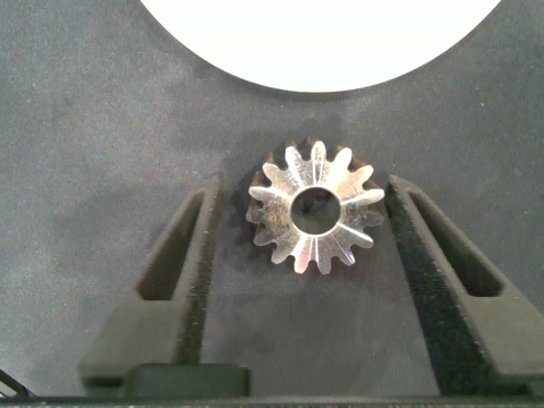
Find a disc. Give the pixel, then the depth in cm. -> (321, 41), 11cm
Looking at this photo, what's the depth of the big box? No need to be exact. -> no big box visible
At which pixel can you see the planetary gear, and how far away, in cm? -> (315, 209), 12cm
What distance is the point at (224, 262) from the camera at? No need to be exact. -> 14cm
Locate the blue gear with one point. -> blue gear not visible
